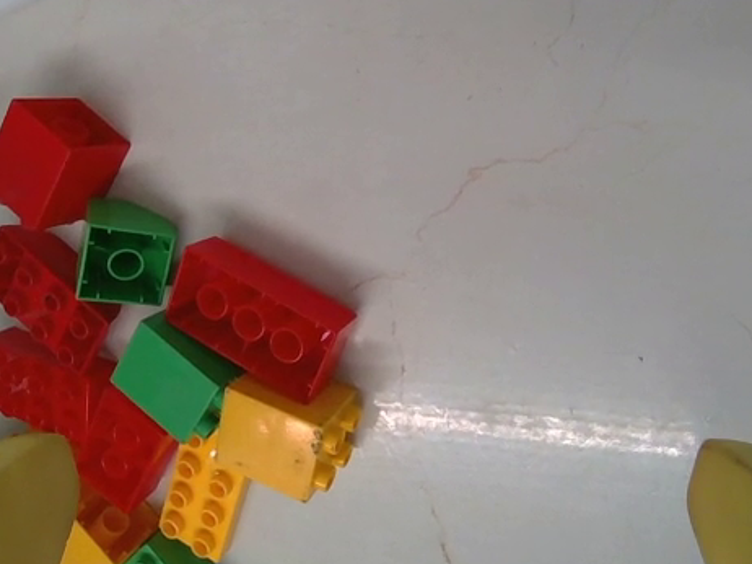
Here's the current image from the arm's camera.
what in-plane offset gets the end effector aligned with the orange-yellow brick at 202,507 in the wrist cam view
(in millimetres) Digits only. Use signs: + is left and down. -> +74, +147
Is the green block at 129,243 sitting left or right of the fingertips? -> left
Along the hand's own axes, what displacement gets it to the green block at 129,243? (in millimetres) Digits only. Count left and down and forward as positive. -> +95, +37, +144
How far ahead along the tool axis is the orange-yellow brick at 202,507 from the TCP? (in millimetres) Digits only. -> 117
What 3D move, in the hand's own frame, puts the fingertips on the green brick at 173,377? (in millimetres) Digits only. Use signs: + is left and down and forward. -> +75, +75, +113
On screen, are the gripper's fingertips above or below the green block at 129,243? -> below
